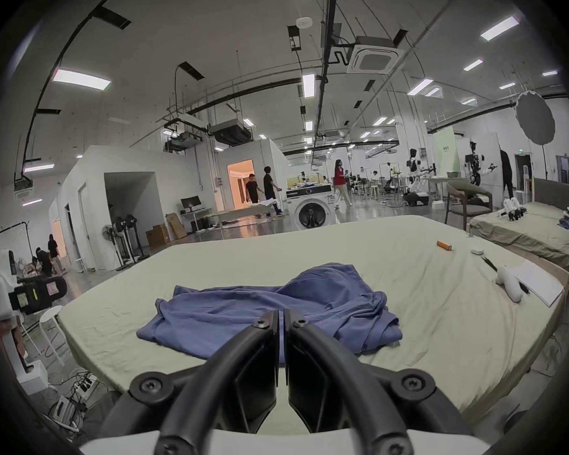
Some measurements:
distance from camera to point (422,116)	499 centimeters.
point (394,135) distance from lens	746 centimeters.
lens-to-point (221,93) distance	554 centimeters.
point (368,267) range from camera	55 centimeters.
camera-to-point (169,187) distance	531 centimeters.
point (217,333) depth from viewpoint	36 centimeters.
